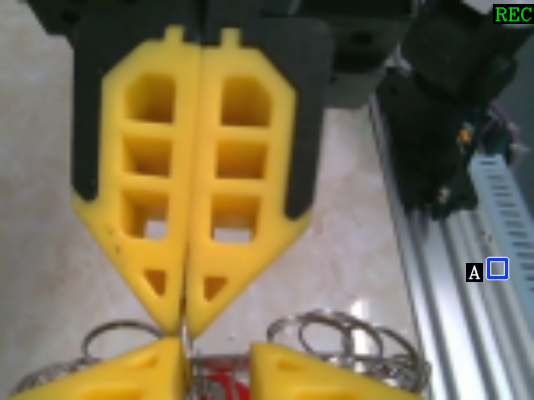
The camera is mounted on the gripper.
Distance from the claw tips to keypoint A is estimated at 0.37m.
